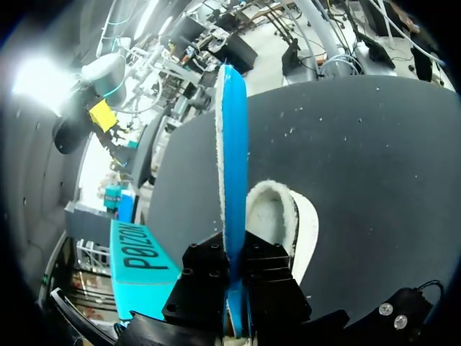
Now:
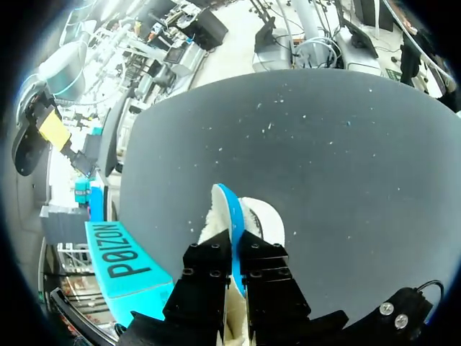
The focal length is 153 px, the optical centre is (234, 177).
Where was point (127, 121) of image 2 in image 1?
[163, 139]
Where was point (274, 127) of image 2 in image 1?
[295, 131]
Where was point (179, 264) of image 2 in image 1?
hidden
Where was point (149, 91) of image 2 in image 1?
[185, 112]
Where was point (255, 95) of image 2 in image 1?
[279, 106]
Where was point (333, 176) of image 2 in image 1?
[351, 169]
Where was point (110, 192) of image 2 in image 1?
[141, 202]
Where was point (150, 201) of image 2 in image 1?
[179, 205]
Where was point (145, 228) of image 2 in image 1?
[170, 231]
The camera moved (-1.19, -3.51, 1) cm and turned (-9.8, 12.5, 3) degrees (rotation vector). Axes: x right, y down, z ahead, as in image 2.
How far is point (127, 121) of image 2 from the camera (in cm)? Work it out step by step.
In image 1: (163, 139)
Lens distortion: too large to triangulate
Estimated depth ≈ 243.3 cm
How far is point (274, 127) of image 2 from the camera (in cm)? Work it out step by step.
In image 1: (295, 131)
Lens distortion: too large to triangulate
Estimated depth ≈ 17.4 cm
